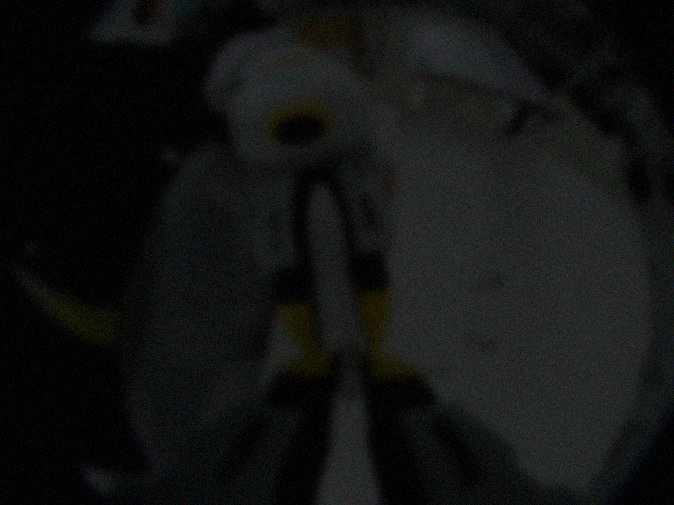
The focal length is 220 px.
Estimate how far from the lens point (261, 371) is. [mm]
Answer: 297 mm
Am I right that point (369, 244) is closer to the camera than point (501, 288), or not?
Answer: Yep
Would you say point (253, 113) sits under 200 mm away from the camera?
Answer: Yep
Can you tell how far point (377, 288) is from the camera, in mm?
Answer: 127 mm
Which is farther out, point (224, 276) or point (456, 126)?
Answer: Point (456, 126)
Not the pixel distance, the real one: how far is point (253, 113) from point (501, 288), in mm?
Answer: 341 mm
